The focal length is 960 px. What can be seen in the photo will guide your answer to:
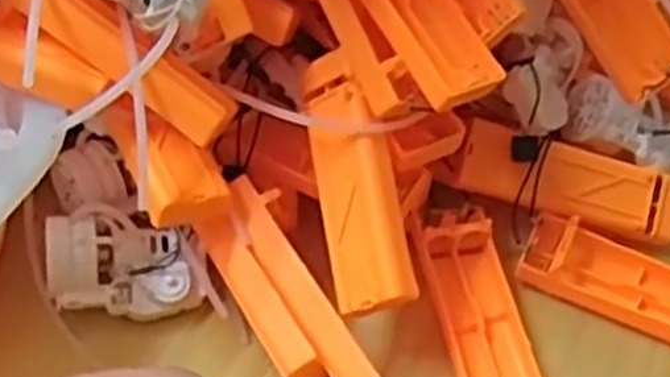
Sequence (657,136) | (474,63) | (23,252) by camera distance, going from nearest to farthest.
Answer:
(474,63), (23,252), (657,136)

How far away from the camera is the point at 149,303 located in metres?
0.41

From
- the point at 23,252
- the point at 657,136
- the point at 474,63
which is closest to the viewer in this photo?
the point at 474,63

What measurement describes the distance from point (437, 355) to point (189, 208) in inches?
4.94

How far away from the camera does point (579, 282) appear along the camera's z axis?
43.4 cm

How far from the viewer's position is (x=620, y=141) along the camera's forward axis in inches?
17.94

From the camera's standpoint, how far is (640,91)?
44.1 centimetres

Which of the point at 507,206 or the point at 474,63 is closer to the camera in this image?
the point at 474,63

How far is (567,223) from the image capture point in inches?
17.21

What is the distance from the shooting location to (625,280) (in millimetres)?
437

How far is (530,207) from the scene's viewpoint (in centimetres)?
44.2

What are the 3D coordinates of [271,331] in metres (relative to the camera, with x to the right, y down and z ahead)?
(-0.026, 0.058, 0.387)

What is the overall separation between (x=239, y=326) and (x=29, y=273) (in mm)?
95

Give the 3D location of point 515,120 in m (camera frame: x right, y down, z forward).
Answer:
(0.082, -0.031, 0.436)

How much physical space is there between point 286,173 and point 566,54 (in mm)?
150

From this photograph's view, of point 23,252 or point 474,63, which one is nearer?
point 474,63

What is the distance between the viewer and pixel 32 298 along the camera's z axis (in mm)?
410

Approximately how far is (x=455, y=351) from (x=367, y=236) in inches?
2.79

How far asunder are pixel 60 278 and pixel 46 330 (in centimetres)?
2.4

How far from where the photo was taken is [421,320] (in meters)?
0.42

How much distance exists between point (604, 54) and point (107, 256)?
241 millimetres

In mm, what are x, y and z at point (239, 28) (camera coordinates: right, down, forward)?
(-37, -62, 375)

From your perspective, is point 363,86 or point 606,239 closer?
point 363,86
